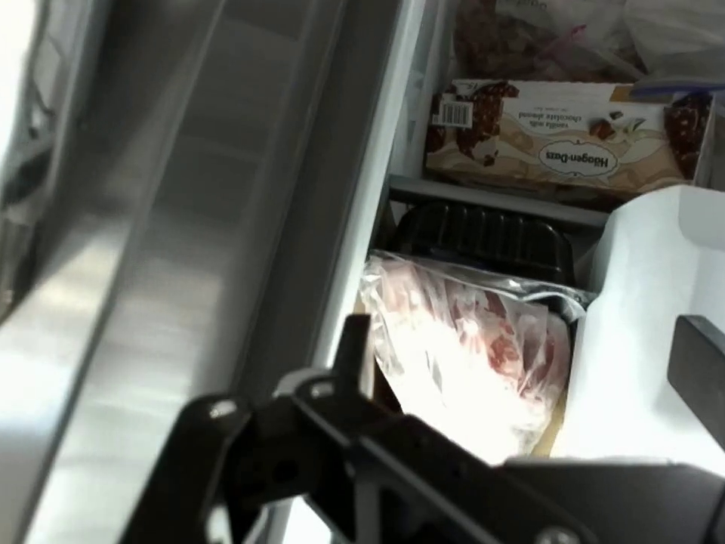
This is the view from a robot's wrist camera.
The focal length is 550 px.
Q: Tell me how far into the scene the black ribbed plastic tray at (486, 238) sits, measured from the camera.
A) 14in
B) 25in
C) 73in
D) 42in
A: A
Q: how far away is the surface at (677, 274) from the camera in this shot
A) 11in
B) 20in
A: A
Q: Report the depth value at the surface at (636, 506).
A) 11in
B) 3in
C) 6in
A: B
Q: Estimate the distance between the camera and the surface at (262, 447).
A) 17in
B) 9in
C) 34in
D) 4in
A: D
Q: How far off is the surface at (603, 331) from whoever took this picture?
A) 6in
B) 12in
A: B
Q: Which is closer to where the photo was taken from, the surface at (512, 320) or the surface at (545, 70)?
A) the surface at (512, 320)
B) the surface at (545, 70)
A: A
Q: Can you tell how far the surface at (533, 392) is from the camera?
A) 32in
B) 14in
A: B
